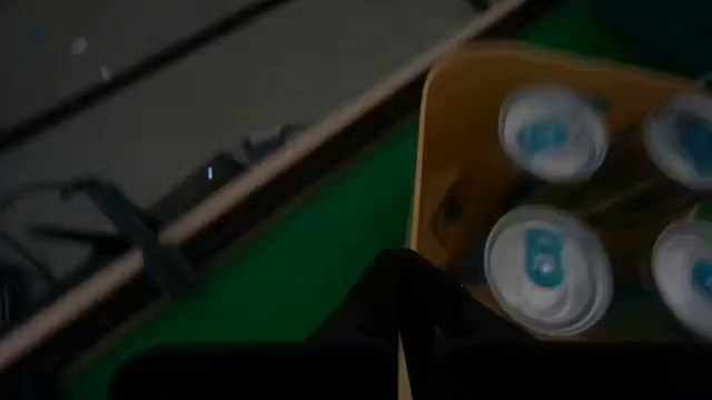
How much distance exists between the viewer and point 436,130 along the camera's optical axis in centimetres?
23.6

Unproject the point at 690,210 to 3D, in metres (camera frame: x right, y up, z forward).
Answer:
(0.185, -0.004, 0.199)

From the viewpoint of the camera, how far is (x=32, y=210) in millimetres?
1108

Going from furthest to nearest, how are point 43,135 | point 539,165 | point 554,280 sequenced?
1. point 43,135
2. point 539,165
3. point 554,280

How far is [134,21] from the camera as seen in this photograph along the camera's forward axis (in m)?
1.409

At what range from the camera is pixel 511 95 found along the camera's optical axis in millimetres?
233

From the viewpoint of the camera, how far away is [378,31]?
1.516m

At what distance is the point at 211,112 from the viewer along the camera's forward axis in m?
1.291

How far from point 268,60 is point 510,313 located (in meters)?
1.451

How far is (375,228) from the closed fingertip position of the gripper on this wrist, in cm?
18.5

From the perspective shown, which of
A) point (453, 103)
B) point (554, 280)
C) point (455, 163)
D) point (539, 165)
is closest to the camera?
point (554, 280)

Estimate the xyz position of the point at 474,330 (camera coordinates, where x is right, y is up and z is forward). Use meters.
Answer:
(0.019, -0.021, 0.059)

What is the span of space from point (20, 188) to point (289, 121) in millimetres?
877

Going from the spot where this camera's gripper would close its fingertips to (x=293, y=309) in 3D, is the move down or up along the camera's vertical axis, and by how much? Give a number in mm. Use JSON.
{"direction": "down", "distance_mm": 59}

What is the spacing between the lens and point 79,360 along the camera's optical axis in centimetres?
23.3

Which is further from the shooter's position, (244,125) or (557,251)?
(244,125)

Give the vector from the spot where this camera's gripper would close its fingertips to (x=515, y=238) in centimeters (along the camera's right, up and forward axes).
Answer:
(5.8, 0.4, 4.5)

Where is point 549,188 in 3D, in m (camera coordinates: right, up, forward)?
(0.101, 0.008, 0.190)

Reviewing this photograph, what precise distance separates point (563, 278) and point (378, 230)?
16.0 centimetres

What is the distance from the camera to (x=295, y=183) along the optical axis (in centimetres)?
29.7

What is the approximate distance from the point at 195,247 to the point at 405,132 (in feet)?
0.662

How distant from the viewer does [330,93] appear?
53.96 inches

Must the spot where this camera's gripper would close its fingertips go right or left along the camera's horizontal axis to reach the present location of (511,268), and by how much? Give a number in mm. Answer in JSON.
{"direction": "right", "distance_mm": 53}

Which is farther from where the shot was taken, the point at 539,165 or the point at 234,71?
the point at 234,71

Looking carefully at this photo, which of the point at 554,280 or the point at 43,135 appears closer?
the point at 554,280

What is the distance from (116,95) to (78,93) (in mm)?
128

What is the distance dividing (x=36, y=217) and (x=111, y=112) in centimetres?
41.3
